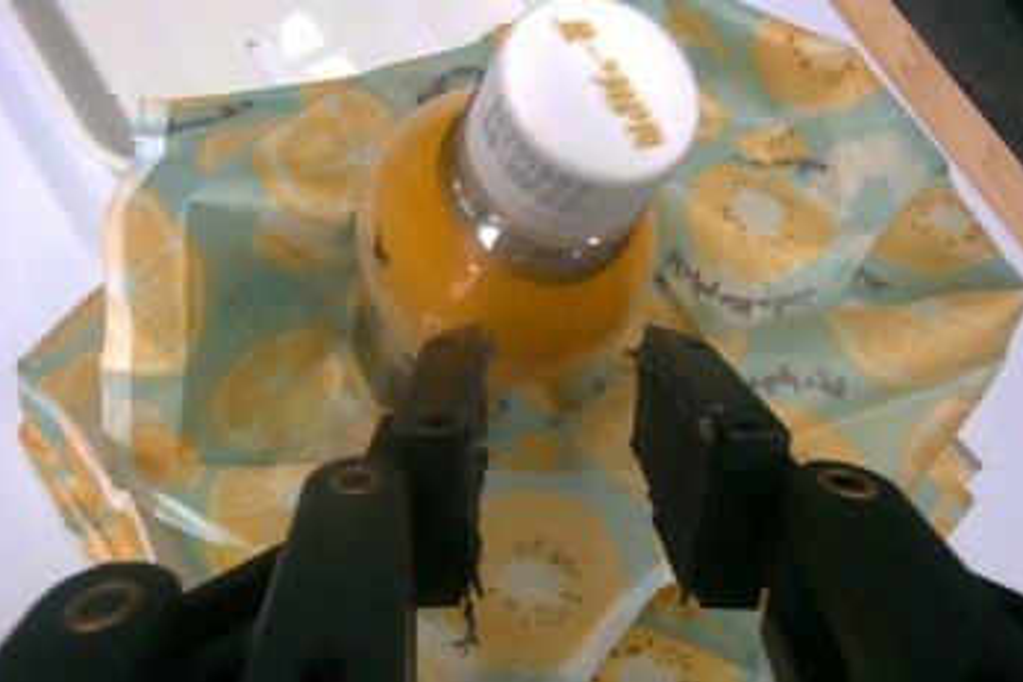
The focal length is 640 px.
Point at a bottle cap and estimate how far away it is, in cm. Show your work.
Position in the image: (583, 110)
Opposite edges: (494, 56), (663, 183)
Size in pixels = √((663 - 494)² + (183 - 56)²) = 211 px
True size ≈ 2.8 cm
Depth = focal length × true size / size in pixels = 640 × 2.8 / 211 = 8.5 cm
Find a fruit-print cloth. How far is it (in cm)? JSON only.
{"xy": [836, 271], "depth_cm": 19.9}
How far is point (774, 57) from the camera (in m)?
0.22
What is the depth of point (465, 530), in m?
0.08
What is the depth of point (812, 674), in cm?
6.5
